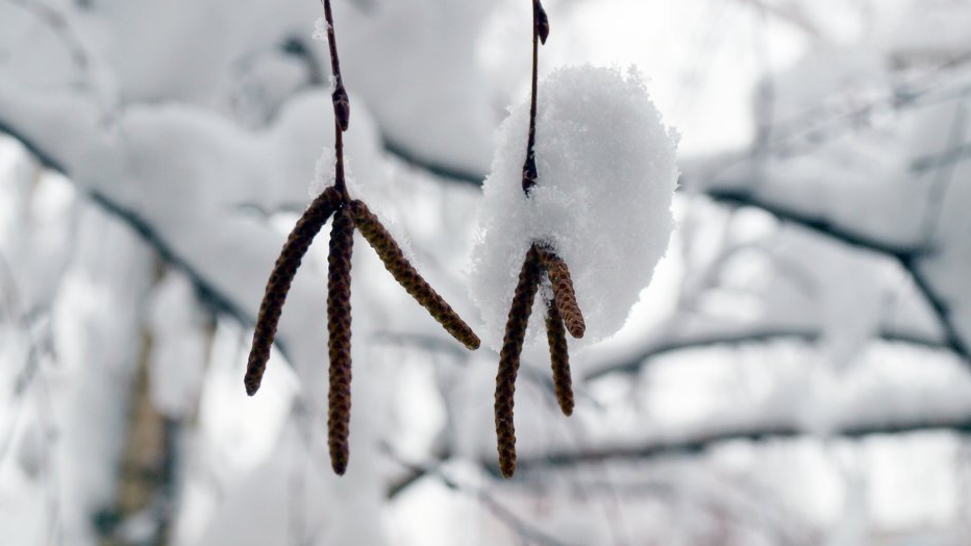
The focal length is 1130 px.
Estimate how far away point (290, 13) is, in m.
0.77
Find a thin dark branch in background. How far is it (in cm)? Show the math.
Location: (741, 339)
Edges: (583, 375), (944, 342)
Size in the image = sqrt((944 - 583)^2 + (375 - 342)^2) = 363 px
Actual size ≈ 30.0 cm
Depth = focal length * actual size / size in the image = 1130 * 30.0 / 363 = 93.4 cm
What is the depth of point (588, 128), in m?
0.30
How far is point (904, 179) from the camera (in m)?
0.71
